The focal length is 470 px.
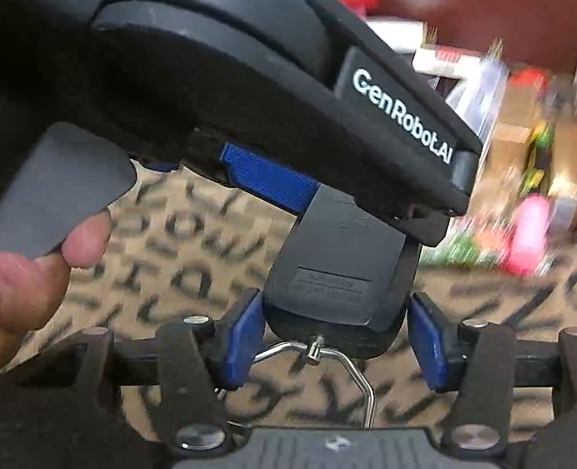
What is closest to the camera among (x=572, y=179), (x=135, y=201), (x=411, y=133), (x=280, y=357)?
(x=411, y=133)

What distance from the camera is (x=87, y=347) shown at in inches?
3.31

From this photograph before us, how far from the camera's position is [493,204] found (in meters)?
0.25

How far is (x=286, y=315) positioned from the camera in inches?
5.05

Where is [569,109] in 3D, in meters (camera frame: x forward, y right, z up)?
(0.353, 0.252, 0.110)

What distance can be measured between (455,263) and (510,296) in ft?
0.12

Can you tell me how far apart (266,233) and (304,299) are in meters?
0.15

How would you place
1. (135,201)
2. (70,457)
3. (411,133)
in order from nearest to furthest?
(70,457), (411,133), (135,201)

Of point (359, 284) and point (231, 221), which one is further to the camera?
point (231, 221)

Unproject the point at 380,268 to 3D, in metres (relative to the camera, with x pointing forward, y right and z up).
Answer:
(0.131, 0.026, -0.010)

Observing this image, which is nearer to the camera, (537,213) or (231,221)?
(537,213)

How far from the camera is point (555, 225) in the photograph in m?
0.25

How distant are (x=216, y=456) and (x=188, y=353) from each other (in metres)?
0.03

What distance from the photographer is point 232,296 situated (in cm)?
23.9

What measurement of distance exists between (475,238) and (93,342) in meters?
0.20

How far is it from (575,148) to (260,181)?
219mm

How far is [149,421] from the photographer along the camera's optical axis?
7.14 inches

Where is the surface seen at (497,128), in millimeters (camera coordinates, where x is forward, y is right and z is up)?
(267, 131, 66)

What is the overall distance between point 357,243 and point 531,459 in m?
0.09

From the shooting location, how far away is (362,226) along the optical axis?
141 millimetres

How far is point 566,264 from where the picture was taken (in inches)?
8.99

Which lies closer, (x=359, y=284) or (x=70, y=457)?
(x=70, y=457)

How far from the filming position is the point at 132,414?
184mm
